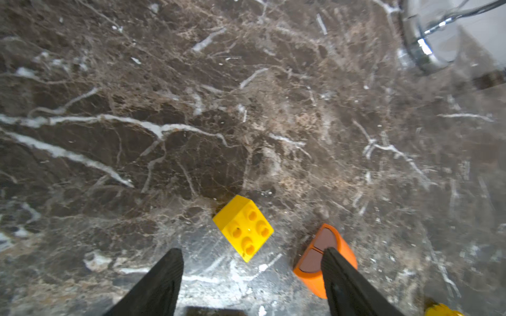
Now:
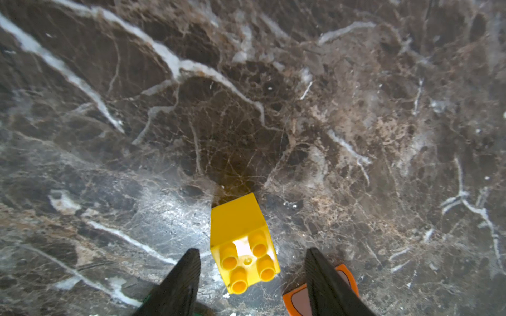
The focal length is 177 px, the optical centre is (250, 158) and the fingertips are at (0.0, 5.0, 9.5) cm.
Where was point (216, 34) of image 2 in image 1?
[178, 104]
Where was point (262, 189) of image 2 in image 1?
[242, 189]
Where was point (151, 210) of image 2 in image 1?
[167, 239]
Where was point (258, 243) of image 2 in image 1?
[250, 211]
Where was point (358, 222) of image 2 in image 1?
[318, 187]
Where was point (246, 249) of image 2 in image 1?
[245, 221]
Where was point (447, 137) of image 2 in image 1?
[341, 111]
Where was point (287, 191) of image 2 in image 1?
[260, 184]
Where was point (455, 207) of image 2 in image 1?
[373, 151]
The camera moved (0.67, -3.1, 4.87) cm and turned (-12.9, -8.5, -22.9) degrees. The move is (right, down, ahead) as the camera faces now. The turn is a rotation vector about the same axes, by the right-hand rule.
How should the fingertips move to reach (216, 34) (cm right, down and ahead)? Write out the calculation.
Match in image 1: (178, 104)
Lens distortion: small
Corrected for the turn = (178, 104) rotated by (12.9, 8.5, 22.9) degrees = (236, 39)
Parallax in x = 236 - 216 = 20 px
Pixels from centre = 236 - 250 = -14 px
Depth = (focal length * move right - pixels from centre * move ahead) / parallax = (177 * 0.67 - (-14) * 4.87) / 20 = (118.59 - (-68.18)) / 20 = 186.77 / 20 = 9.3 cm
Right of the camera ~ -1.8 cm
Down from the camera ~ -6.2 cm
From the fingertips = (right, down, depth) - fingertips = (-1.8, -6.2, 9.3) - (0.0, 5.0, 9.5) = (-1.8, -11.2, -0.2) cm
Would closing now pinch that exact spot? no
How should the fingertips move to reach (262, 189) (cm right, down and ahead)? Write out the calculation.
Match in image 1: (242, 189)
Lens distortion: small
Corrected for the turn = (242, 189) rotated by (12.9, 8.5, 22.9) degrees = (264, 150)
Parallax in y = 150 - 189 = -39 px
Pixels from centre = 150 - 158 = -8 px
Depth = (focal length * move down - pixels from centre * move ahead) / parallax = (177 * (-3.1) - (-8) * 4.87) / (-39) = (-548.7 - (-38.96)) / (-39) = -509.74 / (-39) = 13.1 cm
Right of the camera ~ 0.8 cm
Down from the camera ~ 2.1 cm
From the fingertips = (right, down, depth) - fingertips = (0.8, 2.1, 13.1) - (0.0, 5.0, 9.5) = (0.8, -2.9, 3.6) cm
Would closing now pinch that exact spot? no
